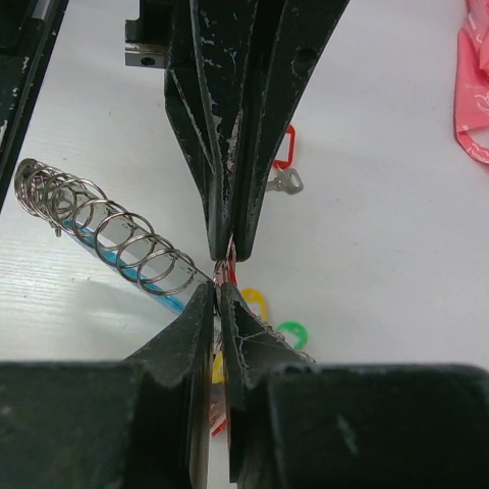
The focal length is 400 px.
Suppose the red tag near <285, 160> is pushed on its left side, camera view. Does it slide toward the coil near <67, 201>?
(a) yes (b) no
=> (b)
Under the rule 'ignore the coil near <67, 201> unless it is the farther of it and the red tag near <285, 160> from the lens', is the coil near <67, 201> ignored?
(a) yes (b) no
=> (a)
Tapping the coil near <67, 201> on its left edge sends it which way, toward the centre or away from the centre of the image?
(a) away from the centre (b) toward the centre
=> (b)
